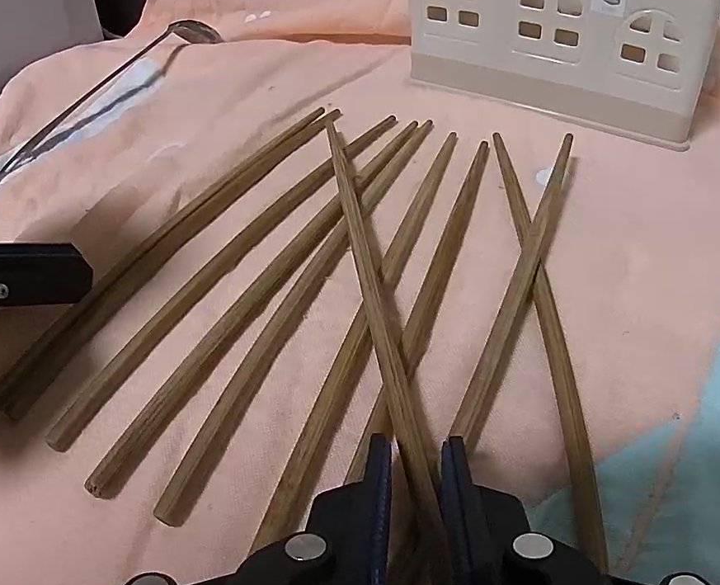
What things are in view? There are wooden chopsticks, a pink patterned cloth, a pale plastic container with cutouts, a long-handled metal utensil, a black object at the left edge and black gripper jaws.
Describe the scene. Several brown wooden chopsticks are spread over a soft cloth, some of them crossing. A pale plastic container with window-like openings stands behind them, and a metal utensil lies at the upper left. Black gripper jaws reach in from the bottom edge.
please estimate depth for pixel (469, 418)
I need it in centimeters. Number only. 14.3
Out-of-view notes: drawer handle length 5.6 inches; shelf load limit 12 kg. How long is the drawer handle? The drawer handle is 5.6 inches long.
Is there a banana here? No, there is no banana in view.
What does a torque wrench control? How tightly a fastener is turned
